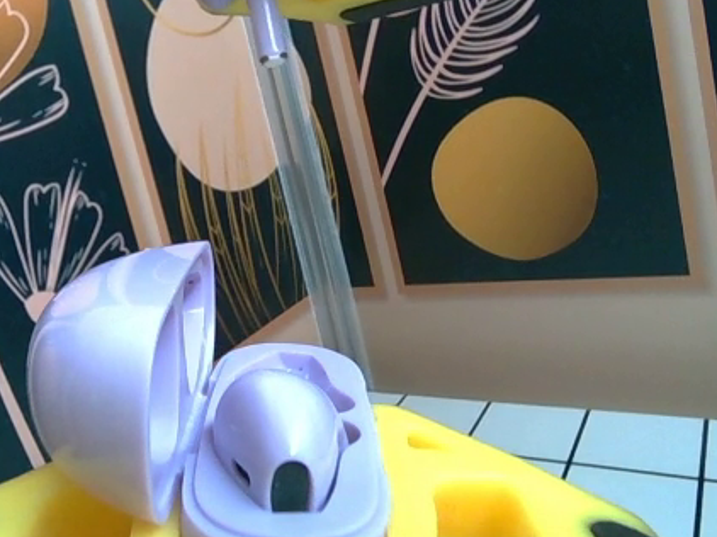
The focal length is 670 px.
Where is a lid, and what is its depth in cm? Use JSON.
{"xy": [123, 347], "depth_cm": 7.0}
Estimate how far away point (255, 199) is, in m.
0.811
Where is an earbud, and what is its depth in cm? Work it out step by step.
Location: (277, 429)
Edge pixels: (256, 504), (297, 376)
Span in the image = sqrt((297 - 256)^2 + (504 - 376)^2) = 134 px
Real span ≈ 1.4 cm
Depth = focal length * real span / span in the image = 670 * 1.4 / 134 = 7.0 cm
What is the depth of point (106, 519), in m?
0.074
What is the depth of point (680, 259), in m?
0.653
